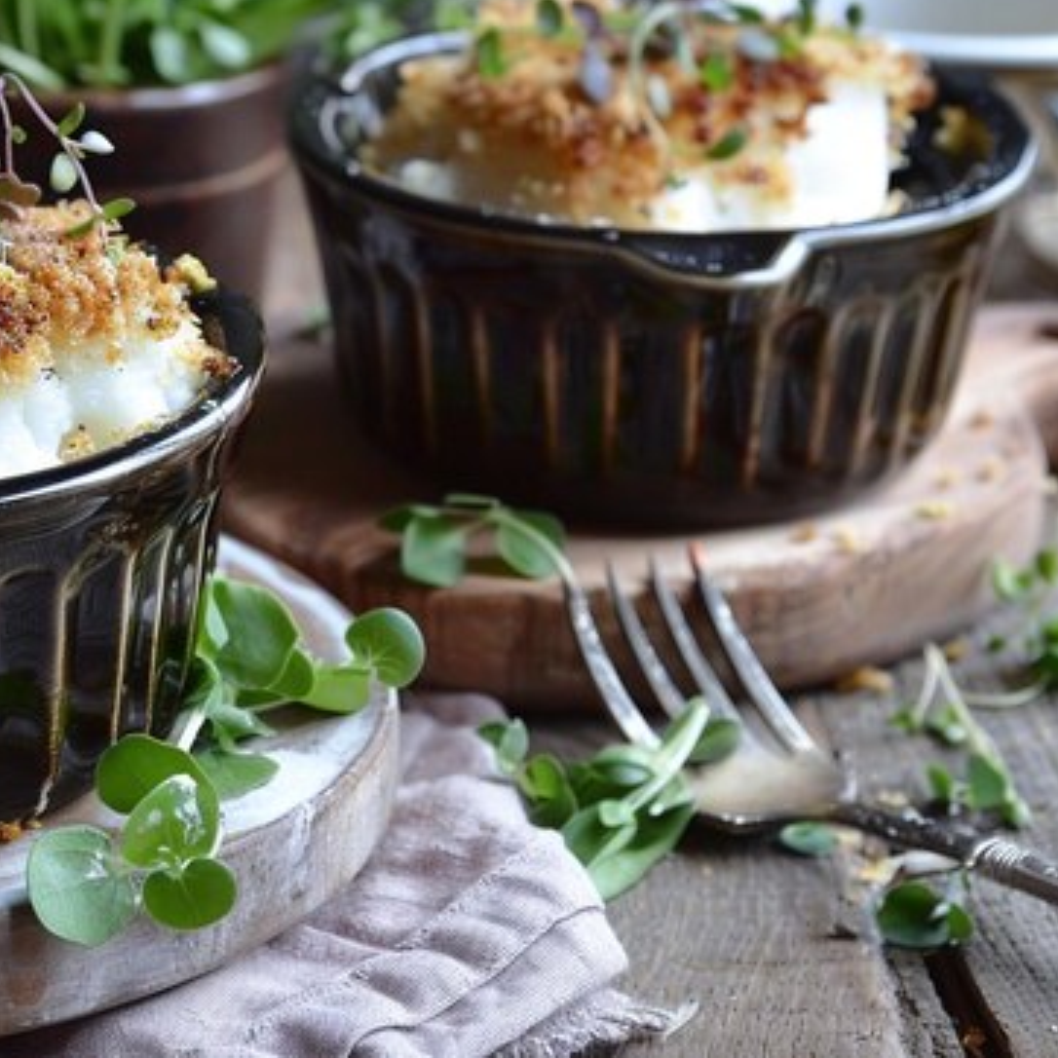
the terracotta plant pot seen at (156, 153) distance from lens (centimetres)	73
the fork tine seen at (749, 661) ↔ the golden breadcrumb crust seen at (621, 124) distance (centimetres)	9
